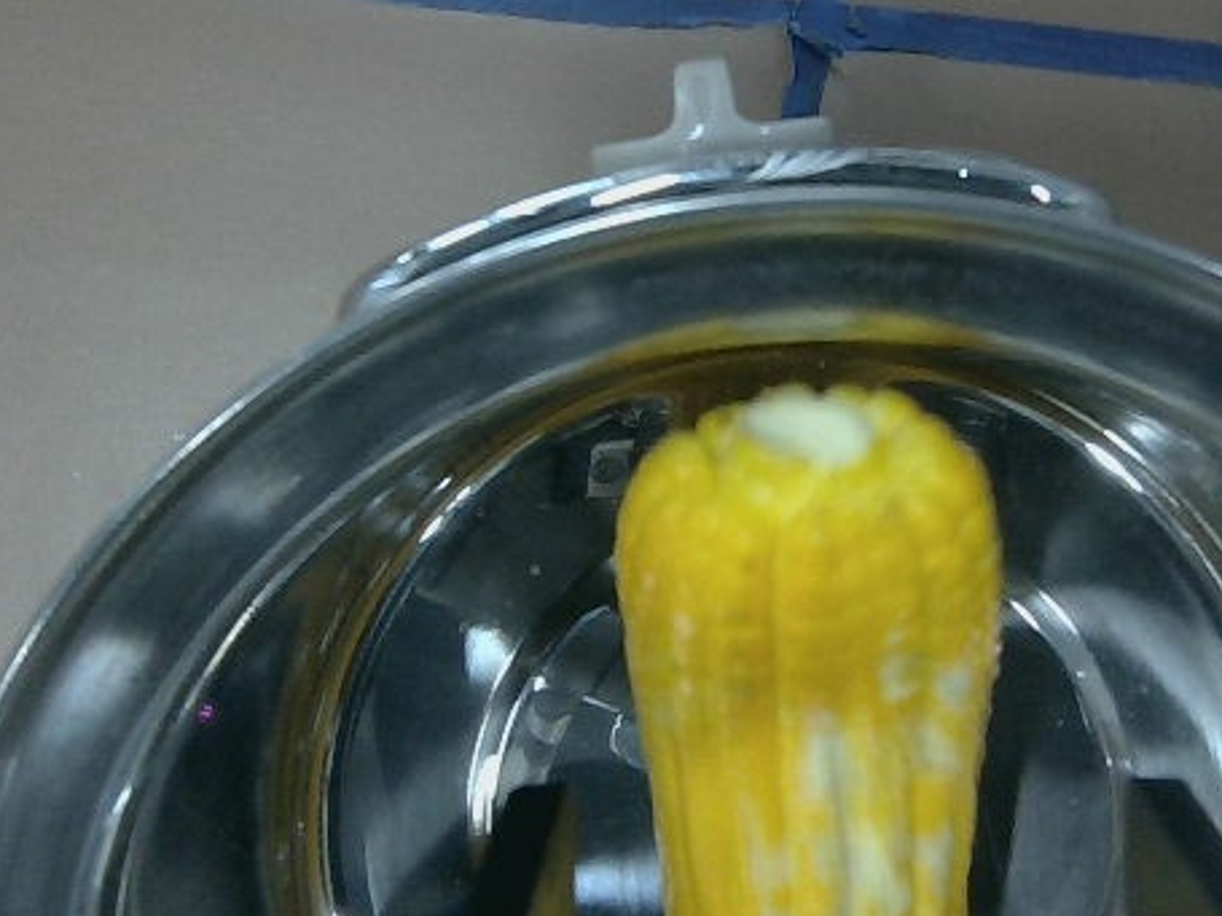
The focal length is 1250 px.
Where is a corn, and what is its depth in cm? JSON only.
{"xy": [807, 560], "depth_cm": 18.7}
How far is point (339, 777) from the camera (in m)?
0.233
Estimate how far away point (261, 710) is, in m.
0.201
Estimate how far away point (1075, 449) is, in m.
0.231
